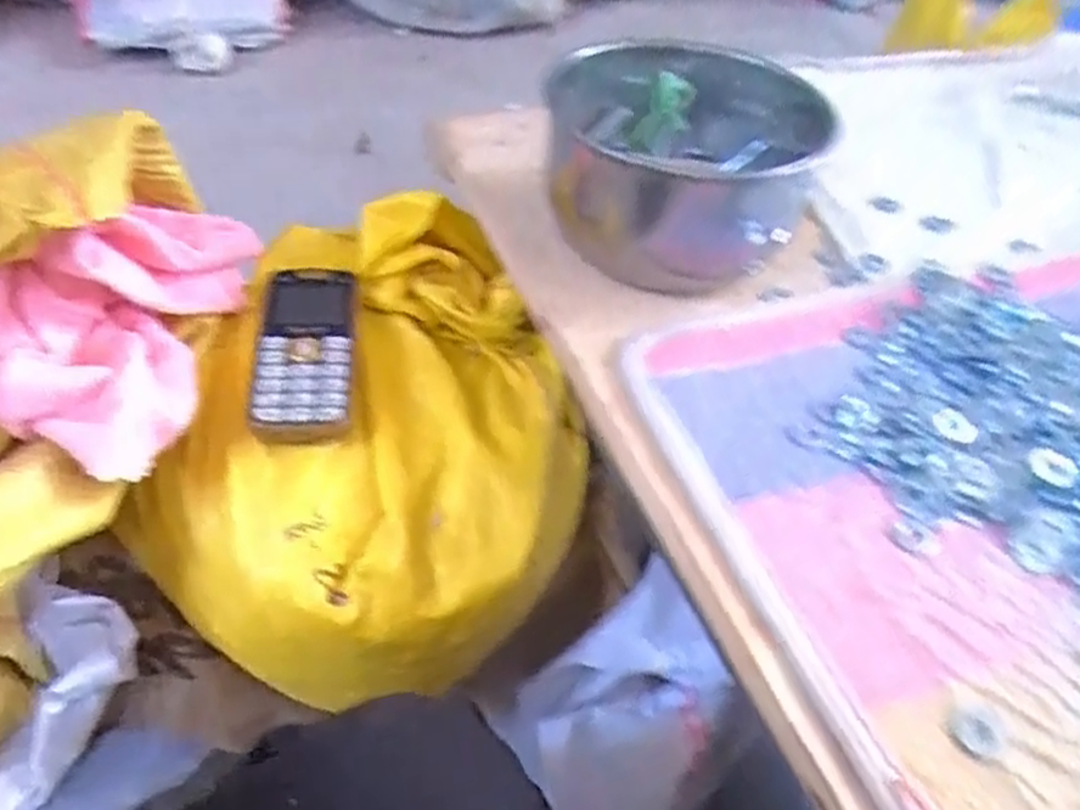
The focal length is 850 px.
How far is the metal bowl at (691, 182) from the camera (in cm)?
52.9
